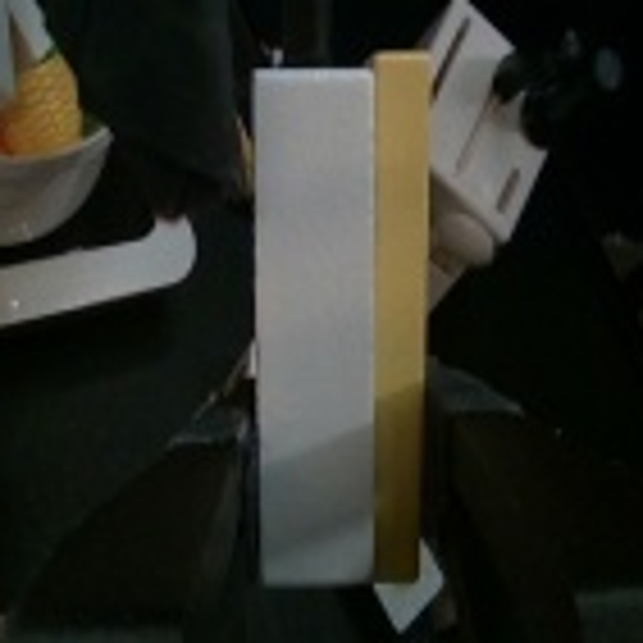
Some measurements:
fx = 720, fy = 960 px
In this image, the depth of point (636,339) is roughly 47.4 centimetres.
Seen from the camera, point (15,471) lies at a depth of 28.9 centimetres.
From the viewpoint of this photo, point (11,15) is 28.7 centimetres away.
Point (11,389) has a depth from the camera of 29.9 centimetres.
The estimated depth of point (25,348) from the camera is 30.7 centimetres.
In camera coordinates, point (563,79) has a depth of 31.0 centimetres.
